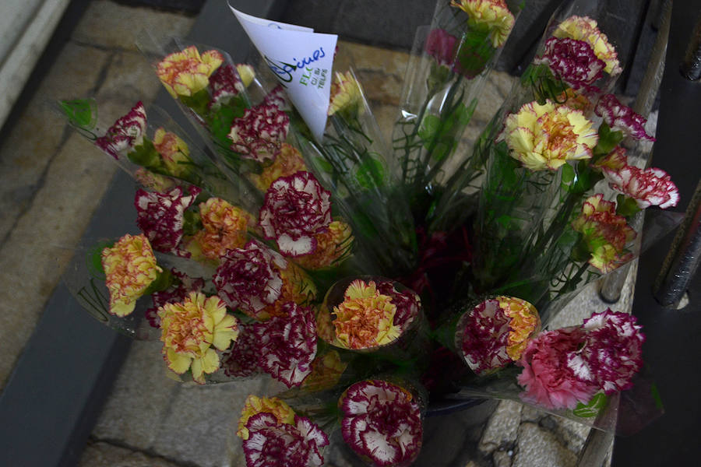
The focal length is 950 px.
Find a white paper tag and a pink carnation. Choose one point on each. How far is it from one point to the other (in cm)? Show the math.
White paper tag: at (296, 64), depth ≈ 74.9 cm
Pink carnation: at (295, 213), depth ≈ 65.6 cm
Difference in the image plane ≈ 12.0 cm
Depth difference = 74.9 - 65.6 = 9.3 cm
Total distance = sqrt(difference in the image plane^2 + depth difference^2) = sqrt(12.0^2 + 9.3^2) = 15.2 cm
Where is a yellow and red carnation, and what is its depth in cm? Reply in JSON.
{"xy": [549, 135], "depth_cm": 66.7}
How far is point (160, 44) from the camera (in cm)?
82.9
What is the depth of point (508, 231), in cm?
82.4
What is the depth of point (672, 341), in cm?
91.9
